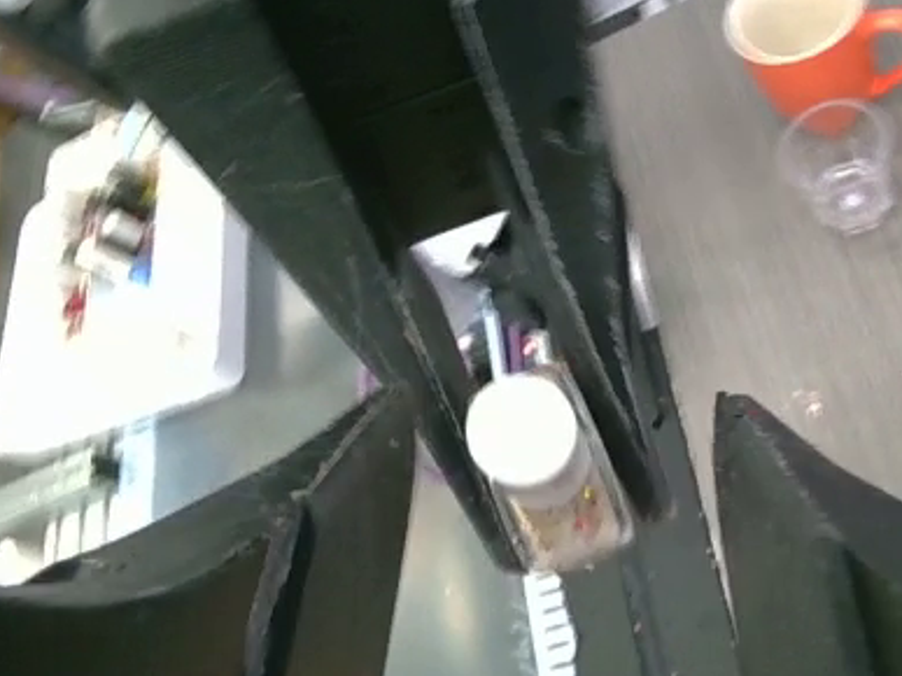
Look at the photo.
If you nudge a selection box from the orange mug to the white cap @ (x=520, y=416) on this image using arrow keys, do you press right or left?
left
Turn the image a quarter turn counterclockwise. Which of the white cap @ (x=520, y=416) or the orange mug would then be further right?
the white cap
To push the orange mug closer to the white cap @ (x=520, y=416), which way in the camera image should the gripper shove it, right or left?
left
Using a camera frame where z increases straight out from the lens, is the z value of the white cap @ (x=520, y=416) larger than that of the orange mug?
no
